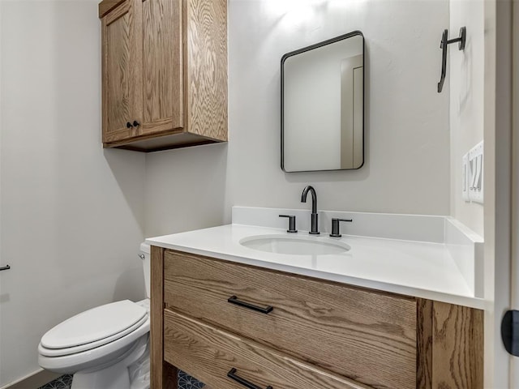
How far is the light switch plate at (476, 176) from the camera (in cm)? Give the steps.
Endpoints: (477, 143), (477, 203)
True size ≈ 12.4 cm
Size in the image = 203 - 143 = 60 px
Focal length ≈ 250 px
Depth = focal length * true size / size in the image = 250 * 12.4 / 60 = 51.7 cm
